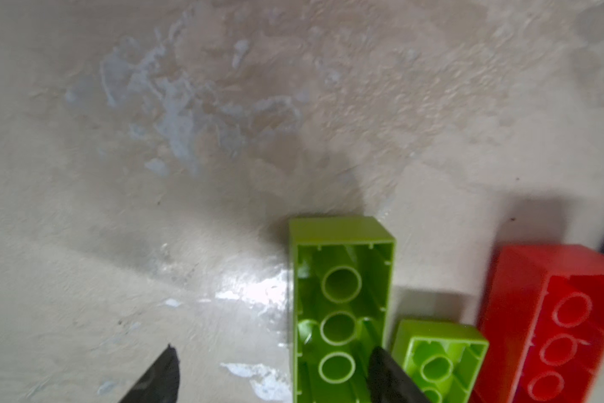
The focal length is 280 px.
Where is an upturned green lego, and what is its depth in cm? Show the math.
Location: (340, 312)
Edges: (292, 314), (388, 312)
Size in pixels = sqrt((388 - 292)**2 + (314 - 312)**2) = 96 px
True size ~ 3.2 cm
Distance = focal length * true size / size in pixels = 280 * 3.2 / 96 = 9.3 cm
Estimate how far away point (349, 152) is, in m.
0.103
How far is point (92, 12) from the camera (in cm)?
8.8
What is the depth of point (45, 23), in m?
0.089
